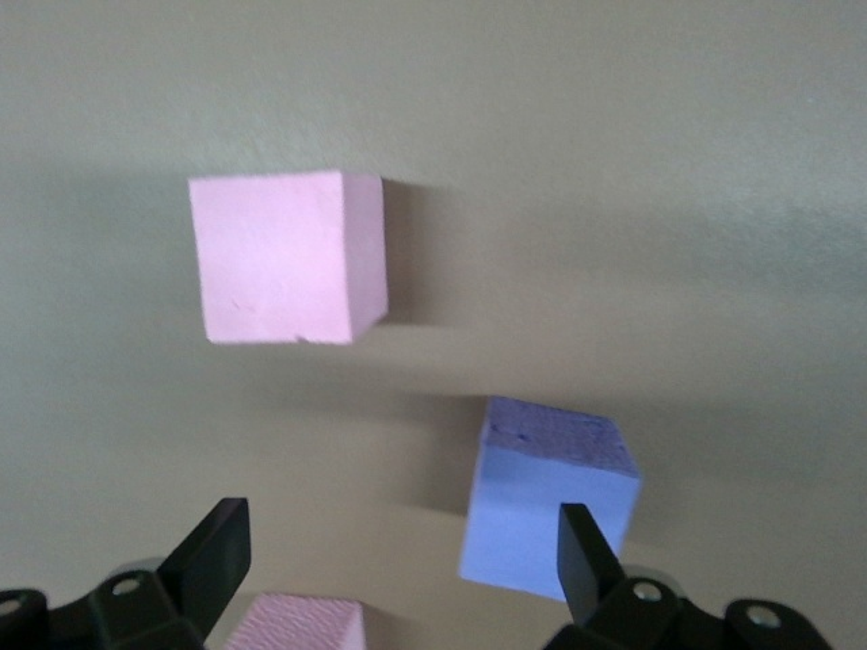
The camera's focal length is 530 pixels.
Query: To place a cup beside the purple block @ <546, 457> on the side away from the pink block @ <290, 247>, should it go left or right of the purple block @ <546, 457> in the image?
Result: right
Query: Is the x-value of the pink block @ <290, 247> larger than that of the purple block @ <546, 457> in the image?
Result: no
